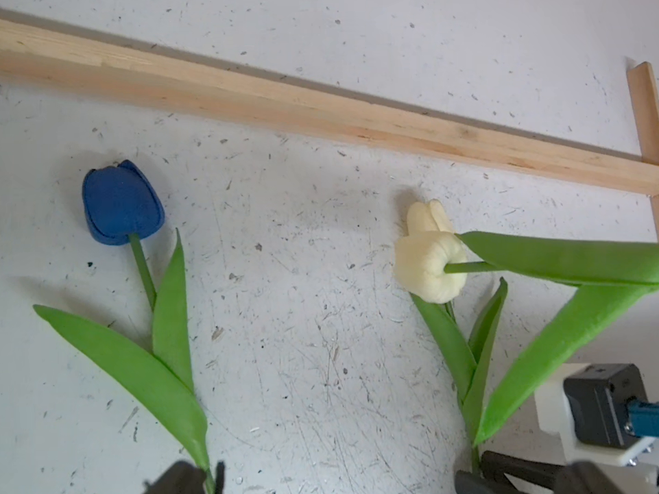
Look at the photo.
- From where this photo was taken, how far away is the cream tulip at column 447, row 341, in centimetres? Round it. Reply in plain English.
- The depth of the cream tulip at column 447, row 341 is 33cm.
- which of pixel column 337, row 64 and the blue tulip at column 123, row 202 does the camera see from farther away
Reply in plain English.
- When pixel column 337, row 64 and the blue tulip at column 123, row 202 are compared by camera distance, the farther is pixel column 337, row 64.
- Now find how far the cream tulip at column 447, row 341 is from the blue tulip at column 123, row 202. I need it in centimetres. Round it. Reply in plain English.
- The distance separating the blue tulip at column 123, row 202 and the cream tulip at column 447, row 341 is roughly 22cm.
- Report the point-to-point distance between pixel column 644, row 118 and pixel column 68, row 317. I need it in centimetres. Round it. Reply in plain English.
- The segment joining pixel column 644, row 118 and pixel column 68, row 317 has a length of 55cm.
- For this photo, is pixel column 459, row 218 or pixel column 644, row 118 closer to the camera? Reply in plain English.
- Of pixel column 459, row 218 and pixel column 644, row 118, the shallower in depth is pixel column 459, row 218.
